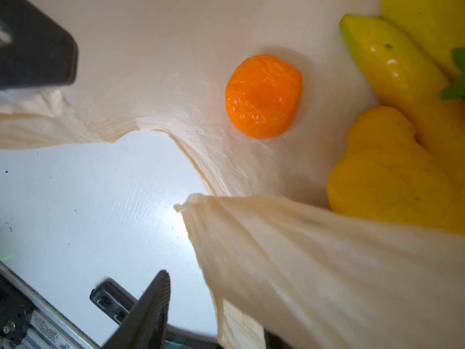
> Let's figure out how wide the orange tangerine is. In cm, please.
5.6 centimetres
> From the camera's point of view, is the orange tangerine or the yellow lemon farther away?
The orange tangerine
> Find the distance between the yellow lemon at pixel (388, 172) and the orange tangerine at pixel (264, 96). In cm, please.
8.7 centimetres
